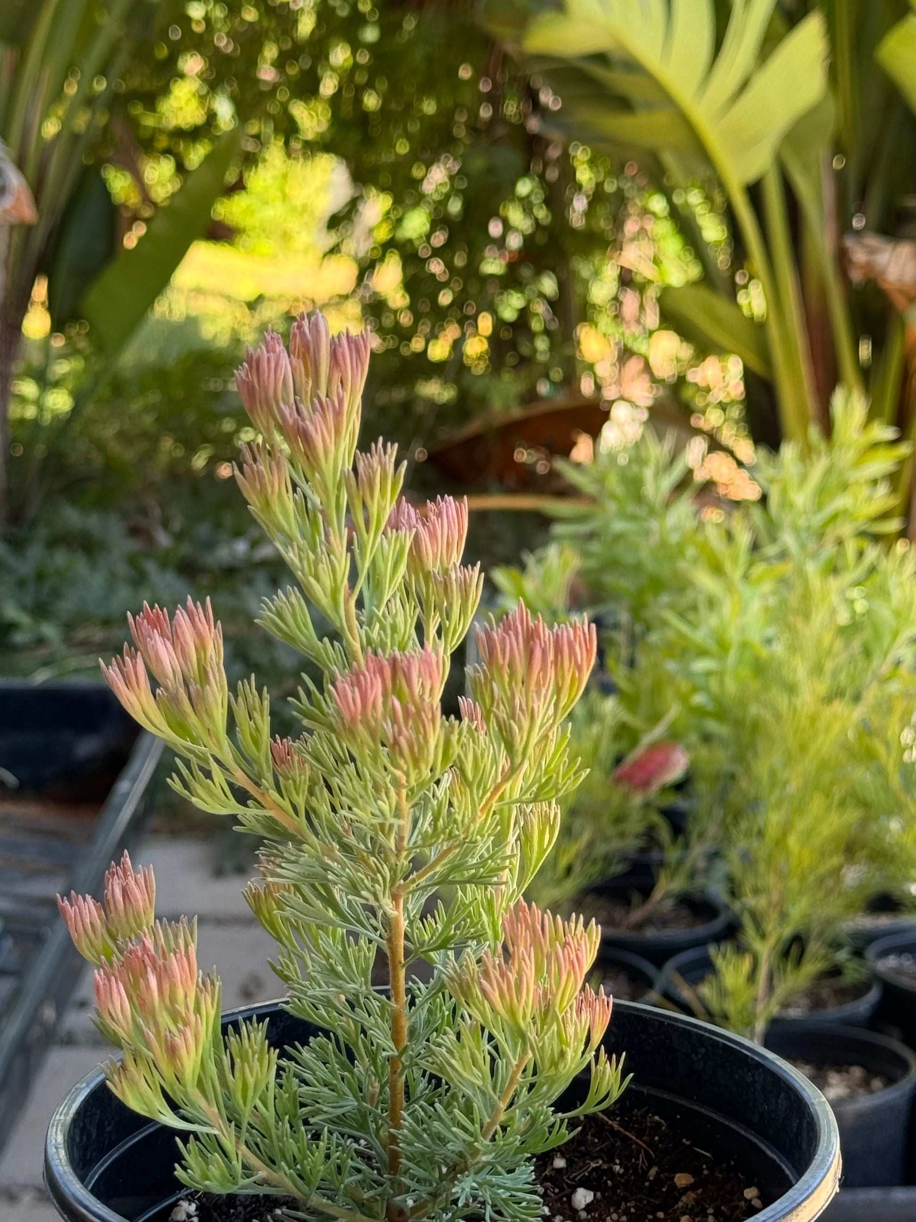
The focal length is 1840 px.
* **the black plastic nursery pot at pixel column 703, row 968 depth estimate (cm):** 139
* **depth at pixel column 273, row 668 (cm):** 201
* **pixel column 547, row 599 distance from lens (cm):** 130
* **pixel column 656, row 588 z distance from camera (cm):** 141
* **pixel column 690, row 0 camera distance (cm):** 179
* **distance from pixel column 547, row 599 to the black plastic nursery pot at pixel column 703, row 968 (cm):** 31
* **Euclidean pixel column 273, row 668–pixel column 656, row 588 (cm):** 70
